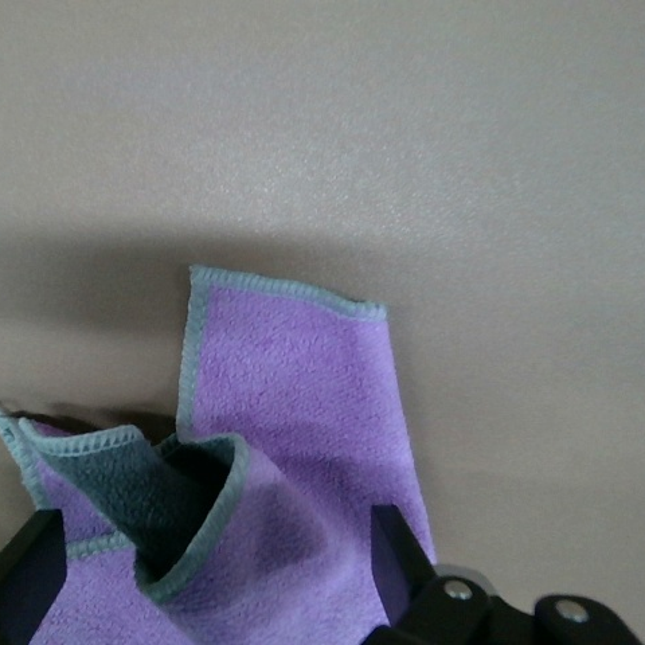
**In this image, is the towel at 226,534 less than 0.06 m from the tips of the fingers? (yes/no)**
yes

